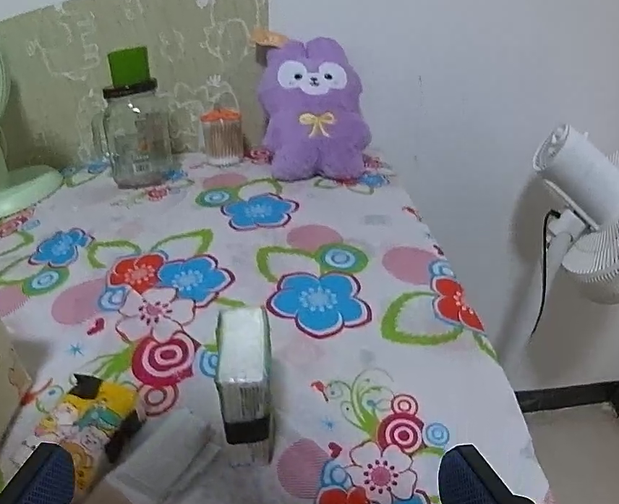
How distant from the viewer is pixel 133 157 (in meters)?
0.54

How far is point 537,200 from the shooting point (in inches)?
30.53

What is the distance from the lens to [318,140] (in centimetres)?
55.1

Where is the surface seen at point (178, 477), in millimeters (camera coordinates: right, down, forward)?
(-67, 117, 204)

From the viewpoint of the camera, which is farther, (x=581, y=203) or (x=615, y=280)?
(x=581, y=203)

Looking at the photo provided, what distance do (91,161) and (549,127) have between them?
2.633 ft

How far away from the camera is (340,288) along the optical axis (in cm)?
36.6

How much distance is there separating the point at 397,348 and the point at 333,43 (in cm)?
48.2

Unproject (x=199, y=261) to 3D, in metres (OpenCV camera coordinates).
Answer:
(-0.100, 0.008, 0.400)

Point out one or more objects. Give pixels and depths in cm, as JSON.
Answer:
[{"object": "tablecloth", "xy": [317, 289], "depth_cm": 36.5}]

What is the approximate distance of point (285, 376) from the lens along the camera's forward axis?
0.28 m

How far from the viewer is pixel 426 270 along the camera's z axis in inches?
15.51

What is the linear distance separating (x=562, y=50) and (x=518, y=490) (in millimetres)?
731

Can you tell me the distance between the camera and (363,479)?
21.5 cm

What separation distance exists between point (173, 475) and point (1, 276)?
32.4 centimetres

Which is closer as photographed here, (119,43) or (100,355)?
(100,355)

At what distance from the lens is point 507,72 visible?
0.66m

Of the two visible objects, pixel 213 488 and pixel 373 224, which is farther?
pixel 373 224
